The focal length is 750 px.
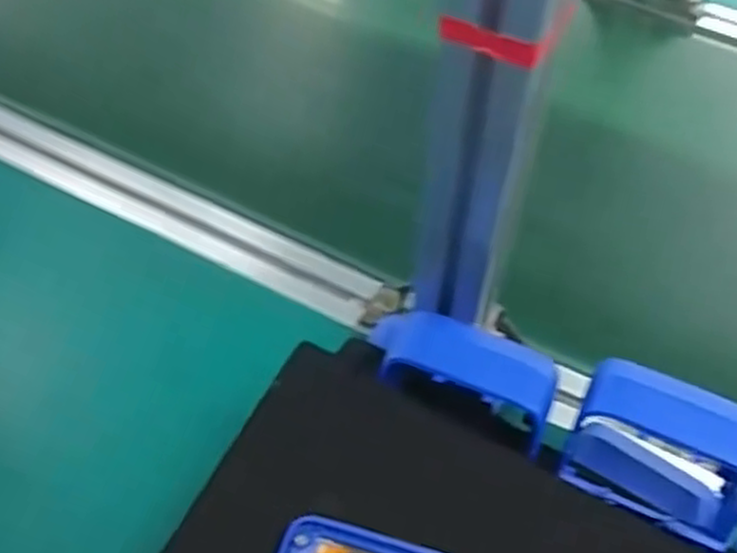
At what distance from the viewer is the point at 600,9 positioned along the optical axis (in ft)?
2.34

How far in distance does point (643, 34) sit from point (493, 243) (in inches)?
17.93

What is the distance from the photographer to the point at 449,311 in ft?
1.38

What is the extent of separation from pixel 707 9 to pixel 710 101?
8.6 centimetres

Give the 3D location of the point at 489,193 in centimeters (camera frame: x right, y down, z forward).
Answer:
(5.5, -3.8, 33.8)

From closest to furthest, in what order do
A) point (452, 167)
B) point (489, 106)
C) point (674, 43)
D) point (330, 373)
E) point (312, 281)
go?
1. point (489, 106)
2. point (452, 167)
3. point (330, 373)
4. point (312, 281)
5. point (674, 43)

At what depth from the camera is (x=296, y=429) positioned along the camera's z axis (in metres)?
0.36

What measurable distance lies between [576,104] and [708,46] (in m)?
0.13

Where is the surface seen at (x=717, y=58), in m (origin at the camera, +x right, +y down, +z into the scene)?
(0.337, -0.210, 0.703)

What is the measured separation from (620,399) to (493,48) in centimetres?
17.4

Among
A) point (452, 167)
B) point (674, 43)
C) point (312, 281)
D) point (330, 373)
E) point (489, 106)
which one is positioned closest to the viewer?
point (489, 106)

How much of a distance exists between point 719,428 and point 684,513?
63 millimetres

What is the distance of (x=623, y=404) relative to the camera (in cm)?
34.4

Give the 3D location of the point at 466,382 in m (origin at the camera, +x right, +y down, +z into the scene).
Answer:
(0.046, 0.049, 0.350)

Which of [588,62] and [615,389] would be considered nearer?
[615,389]

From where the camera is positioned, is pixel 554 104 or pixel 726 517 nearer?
pixel 726 517

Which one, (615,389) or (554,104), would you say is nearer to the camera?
(615,389)

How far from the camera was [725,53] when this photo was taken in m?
0.70

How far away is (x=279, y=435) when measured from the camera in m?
0.36

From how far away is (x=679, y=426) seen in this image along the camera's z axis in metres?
0.34

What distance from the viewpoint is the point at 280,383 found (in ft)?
1.18

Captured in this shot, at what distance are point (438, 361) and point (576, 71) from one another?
19.32 inches

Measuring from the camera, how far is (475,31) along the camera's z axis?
0.27 metres
